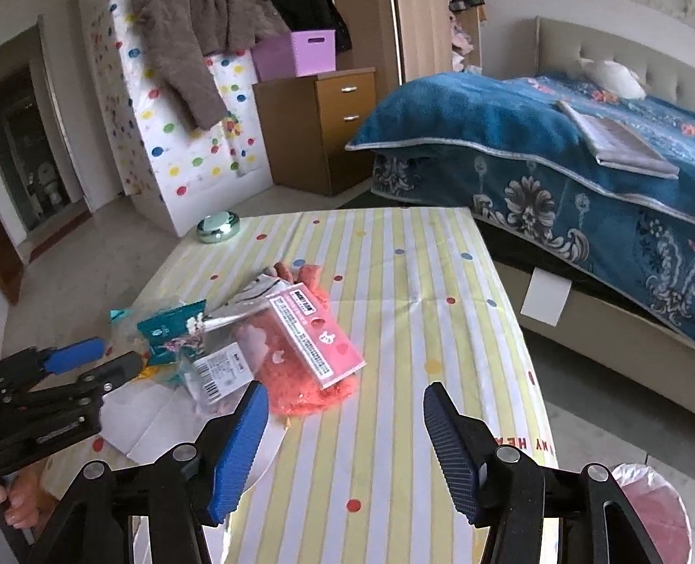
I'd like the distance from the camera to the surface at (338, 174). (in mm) 1445 mm
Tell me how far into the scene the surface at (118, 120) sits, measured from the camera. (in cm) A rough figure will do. 118 cm
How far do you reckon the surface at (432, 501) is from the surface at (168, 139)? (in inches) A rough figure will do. 59 in
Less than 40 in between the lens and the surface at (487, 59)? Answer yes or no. no
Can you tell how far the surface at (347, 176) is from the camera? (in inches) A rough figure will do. 59 in
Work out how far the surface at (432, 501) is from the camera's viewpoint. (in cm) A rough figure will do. 16 cm
